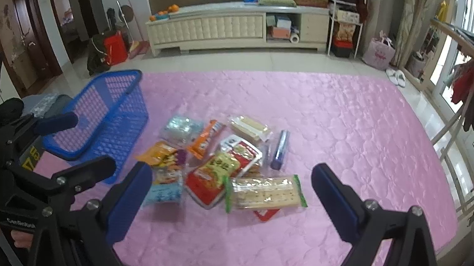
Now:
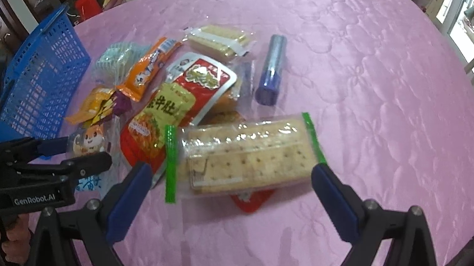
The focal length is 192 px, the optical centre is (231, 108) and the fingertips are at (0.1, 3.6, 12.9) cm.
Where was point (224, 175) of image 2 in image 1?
[254, 201]
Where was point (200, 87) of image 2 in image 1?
[242, 158]
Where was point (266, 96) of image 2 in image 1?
[276, 165]
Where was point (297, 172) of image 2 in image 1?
[289, 202]
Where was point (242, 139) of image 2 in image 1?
[263, 185]
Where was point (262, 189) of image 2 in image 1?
[272, 208]
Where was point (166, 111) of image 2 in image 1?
[223, 168]
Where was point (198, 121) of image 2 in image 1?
[241, 175]
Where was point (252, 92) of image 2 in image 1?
[268, 162]
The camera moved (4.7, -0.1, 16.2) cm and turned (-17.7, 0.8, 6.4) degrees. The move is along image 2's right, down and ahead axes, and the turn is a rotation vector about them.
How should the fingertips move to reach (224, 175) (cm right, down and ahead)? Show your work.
Match in image 1: (254, 201)
Lens distortion: too large to triangulate
Estimated depth ≈ 13.2 cm
Right of the camera ≈ -0.5 cm
Down from the camera ≈ 4.8 cm
Offset = (right, down, depth) - fingertips = (-0.5, 4.8, 13.2) - (0.1, 3.6, 12.9) = (-0.6, 1.2, 0.3) cm
Would closing now pinch that exact spot? maybe
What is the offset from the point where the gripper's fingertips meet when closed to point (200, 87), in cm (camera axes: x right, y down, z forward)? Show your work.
Match in image 1: (242, 158)
Lens distortion: small
With the camera's turn undone = (242, 158) rotated by (17.7, -0.8, -6.4) degrees = (241, 96)
Disparity in x = 241 - 200 = 41 px
Pixels from centre = 241 - 231 = 10 px
Depth = (focal length · move right - pixels from centre · move ahead) / disparity = (192 · 4.7 - 10 · 16.2) / 41 = (902.4 - 162) / 41 = 740.4 / 41 = 18.1 cm
Right of the camera = (x - centre x) · depth / focal length = (200 - 231) · 18.1 / 192 = -2.9 cm
Down from the camera = (y - centre y) · depth / focal length = (87 - 108) · 18.1 / 192 = -2.0 cm
Offset = (right, down, depth) - fingertips = (-2.9, -2.0, 18.1) - (0.1, 3.6, 12.9) = (-3.0, -5.6, 5.2) cm
Would closing now pinch that exact spot? no
